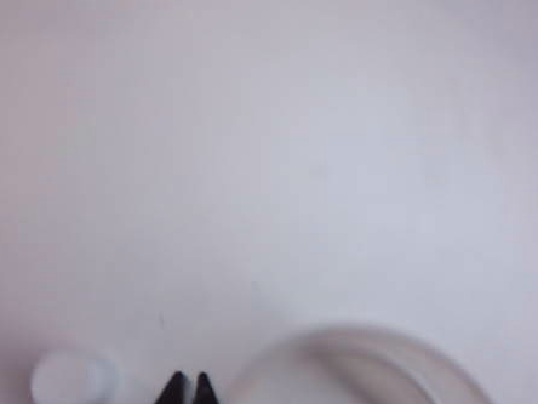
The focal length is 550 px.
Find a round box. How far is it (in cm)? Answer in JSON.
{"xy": [377, 396], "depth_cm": 33.7}
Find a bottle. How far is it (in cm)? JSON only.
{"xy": [70, 383], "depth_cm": 34.6}
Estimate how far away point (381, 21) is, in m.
0.448
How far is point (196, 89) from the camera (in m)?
0.431
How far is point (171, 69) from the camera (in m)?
0.440
